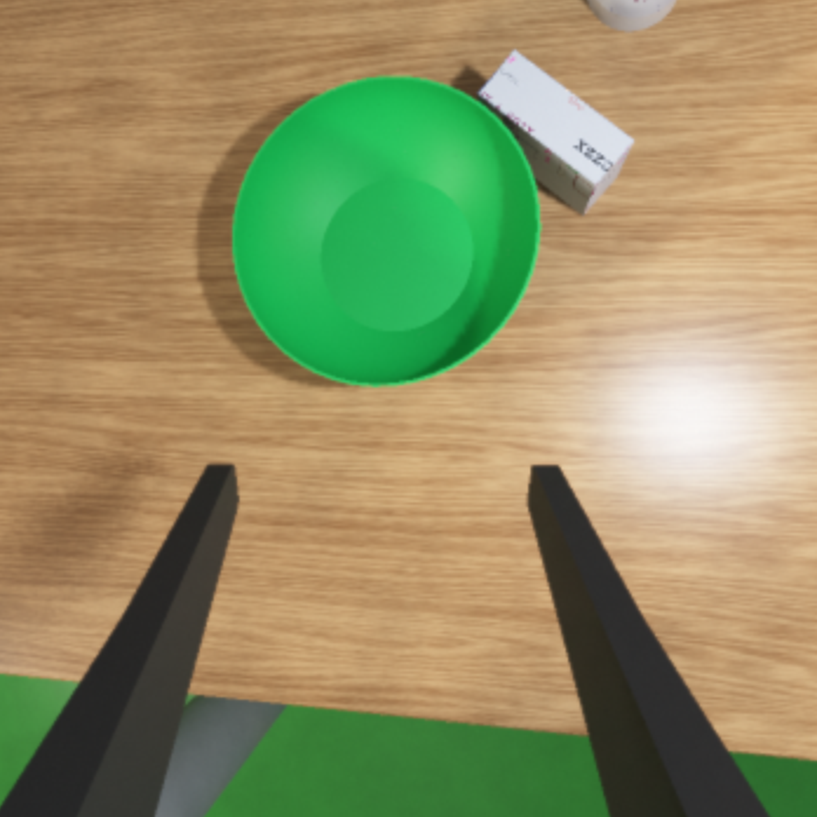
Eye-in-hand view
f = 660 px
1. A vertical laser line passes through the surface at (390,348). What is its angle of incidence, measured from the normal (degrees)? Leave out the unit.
42
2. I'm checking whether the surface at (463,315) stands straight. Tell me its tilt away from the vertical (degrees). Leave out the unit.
48
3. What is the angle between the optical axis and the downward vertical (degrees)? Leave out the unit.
8
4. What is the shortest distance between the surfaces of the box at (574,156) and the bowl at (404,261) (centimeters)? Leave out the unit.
0.5
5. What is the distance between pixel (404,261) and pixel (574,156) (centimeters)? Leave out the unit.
12.6
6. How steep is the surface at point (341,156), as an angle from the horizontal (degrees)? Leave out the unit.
46
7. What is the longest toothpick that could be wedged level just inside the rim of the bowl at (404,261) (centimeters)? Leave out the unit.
18.1
